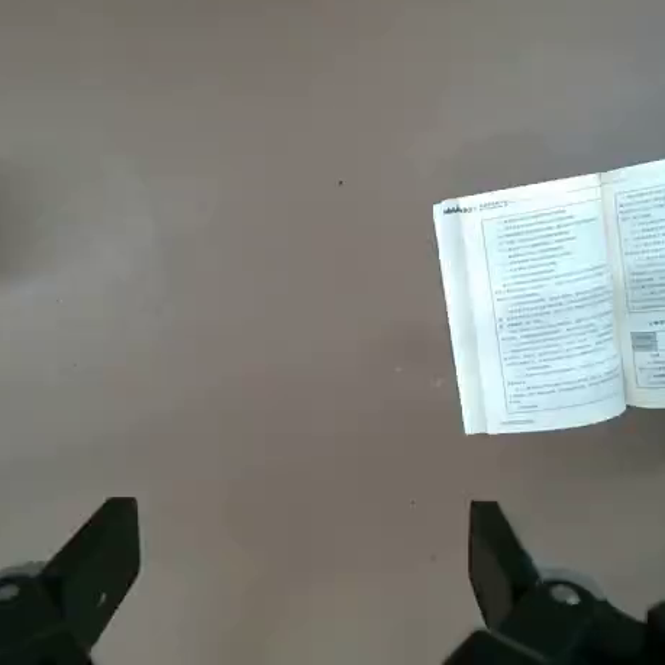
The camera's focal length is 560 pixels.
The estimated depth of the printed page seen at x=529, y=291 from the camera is 529 millimetres.
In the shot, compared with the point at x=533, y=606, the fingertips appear higher.
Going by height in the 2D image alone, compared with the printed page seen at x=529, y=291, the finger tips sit lower.
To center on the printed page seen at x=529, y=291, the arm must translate right.
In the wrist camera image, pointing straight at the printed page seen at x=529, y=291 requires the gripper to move up.
